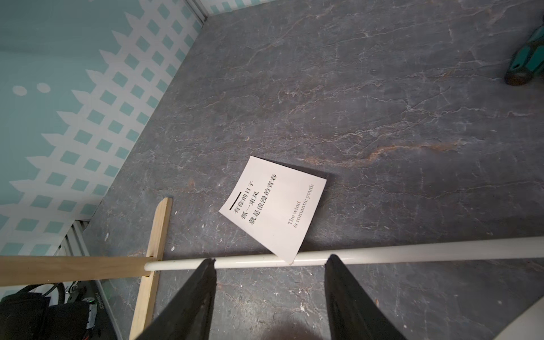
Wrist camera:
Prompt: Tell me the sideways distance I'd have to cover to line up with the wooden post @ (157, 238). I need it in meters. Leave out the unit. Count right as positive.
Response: -0.201

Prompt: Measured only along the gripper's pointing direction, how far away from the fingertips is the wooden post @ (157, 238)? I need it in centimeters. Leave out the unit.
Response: 18.7

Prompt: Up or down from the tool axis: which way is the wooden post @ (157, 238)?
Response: down

